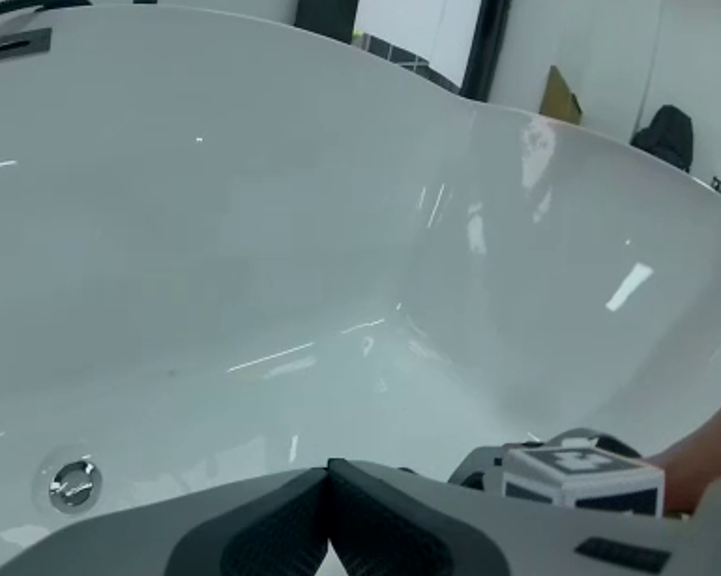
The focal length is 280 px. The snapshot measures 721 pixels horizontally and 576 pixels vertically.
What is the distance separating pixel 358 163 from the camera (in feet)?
1.302

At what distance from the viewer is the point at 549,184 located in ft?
1.332

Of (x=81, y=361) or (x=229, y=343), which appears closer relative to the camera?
(x=81, y=361)

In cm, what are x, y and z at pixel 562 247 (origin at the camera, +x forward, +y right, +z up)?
(39.4, 30.5, 6.8)

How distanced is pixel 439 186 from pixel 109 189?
0.487m

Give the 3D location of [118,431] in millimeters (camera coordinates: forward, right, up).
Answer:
(240, -290, -165)

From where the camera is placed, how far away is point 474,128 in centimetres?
48.1

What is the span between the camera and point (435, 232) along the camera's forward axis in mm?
516

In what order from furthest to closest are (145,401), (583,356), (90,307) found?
(583,356)
(145,401)
(90,307)

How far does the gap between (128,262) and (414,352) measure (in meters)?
0.442

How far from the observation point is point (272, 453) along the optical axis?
293 mm

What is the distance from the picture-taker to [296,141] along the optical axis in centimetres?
33.0

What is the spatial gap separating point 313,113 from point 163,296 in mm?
287

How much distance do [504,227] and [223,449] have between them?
1.720 ft

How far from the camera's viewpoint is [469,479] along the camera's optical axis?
181mm

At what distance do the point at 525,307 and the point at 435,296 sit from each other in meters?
0.153

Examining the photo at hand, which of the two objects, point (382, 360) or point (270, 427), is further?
point (382, 360)

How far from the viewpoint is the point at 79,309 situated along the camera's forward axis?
8.66 inches

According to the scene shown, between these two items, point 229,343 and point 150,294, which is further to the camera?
point 229,343

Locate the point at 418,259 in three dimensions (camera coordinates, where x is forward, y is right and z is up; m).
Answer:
(0.527, 0.107, 0.054)

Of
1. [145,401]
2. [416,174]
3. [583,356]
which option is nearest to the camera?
[145,401]

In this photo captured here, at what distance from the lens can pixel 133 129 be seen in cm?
21.1

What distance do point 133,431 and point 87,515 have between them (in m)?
0.115
